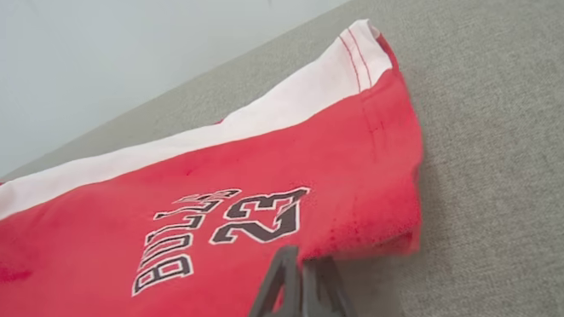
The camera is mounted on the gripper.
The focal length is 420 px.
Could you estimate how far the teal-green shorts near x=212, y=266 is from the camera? not in this picture
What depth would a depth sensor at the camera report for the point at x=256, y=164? 193 mm
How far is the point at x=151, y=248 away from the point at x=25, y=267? 102 mm
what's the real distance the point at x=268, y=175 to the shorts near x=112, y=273 82 mm
